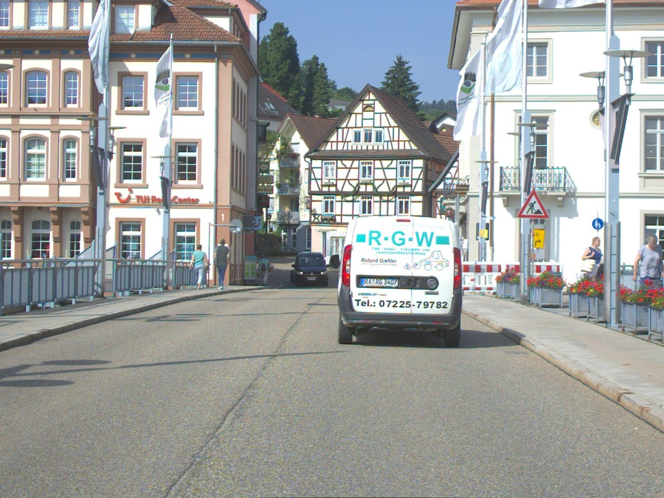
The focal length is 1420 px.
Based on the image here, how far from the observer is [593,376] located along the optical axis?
602 inches

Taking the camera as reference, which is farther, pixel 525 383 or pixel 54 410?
pixel 525 383

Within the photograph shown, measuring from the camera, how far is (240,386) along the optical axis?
44.5 ft

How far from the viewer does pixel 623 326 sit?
23.0 metres

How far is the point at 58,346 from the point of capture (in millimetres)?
18220

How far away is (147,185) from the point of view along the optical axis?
63.0m

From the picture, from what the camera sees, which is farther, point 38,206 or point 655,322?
point 38,206

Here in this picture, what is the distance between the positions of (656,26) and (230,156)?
66.1 feet

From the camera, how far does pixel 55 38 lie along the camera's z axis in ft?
205

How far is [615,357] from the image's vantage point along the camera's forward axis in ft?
55.9

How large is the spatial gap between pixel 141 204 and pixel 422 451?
54134 millimetres

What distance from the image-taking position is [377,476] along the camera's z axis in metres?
8.66

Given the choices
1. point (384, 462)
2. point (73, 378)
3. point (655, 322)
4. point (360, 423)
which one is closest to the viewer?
point (384, 462)

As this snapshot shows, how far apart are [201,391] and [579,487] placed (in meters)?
5.29

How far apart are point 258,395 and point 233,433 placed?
2.49 metres

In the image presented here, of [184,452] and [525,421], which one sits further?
[525,421]

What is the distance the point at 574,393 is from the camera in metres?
13.8

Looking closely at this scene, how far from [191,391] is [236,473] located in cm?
443

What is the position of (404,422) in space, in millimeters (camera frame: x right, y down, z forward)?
(580, 1382, 11403)

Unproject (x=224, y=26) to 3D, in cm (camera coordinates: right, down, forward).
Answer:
(-475, -978, 6309)

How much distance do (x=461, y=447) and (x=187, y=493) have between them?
2600mm

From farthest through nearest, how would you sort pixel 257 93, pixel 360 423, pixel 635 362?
pixel 257 93 > pixel 635 362 > pixel 360 423

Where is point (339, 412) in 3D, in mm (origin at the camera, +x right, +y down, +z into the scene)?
(64, 1349, 11828)
